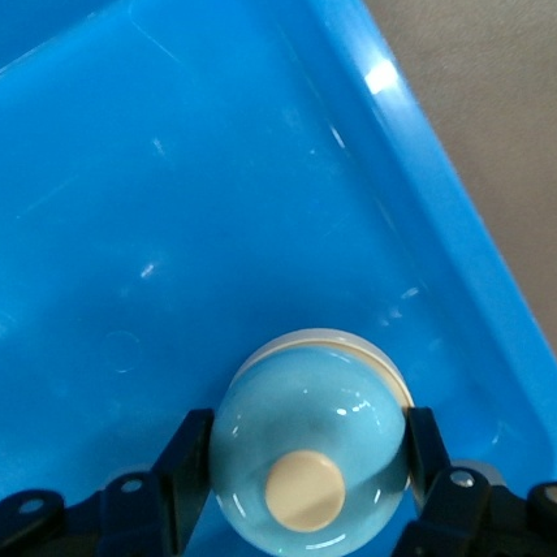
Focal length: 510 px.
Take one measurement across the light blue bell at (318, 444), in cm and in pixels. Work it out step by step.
True size ≈ 5.2 cm
Edge pixels: (213, 441), (404, 448)
Apparent size = sqrt((404 - 213)^2 + (448 - 441)^2) = 191 px
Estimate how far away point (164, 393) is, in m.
0.196
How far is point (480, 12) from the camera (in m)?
0.183
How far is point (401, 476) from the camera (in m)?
0.135
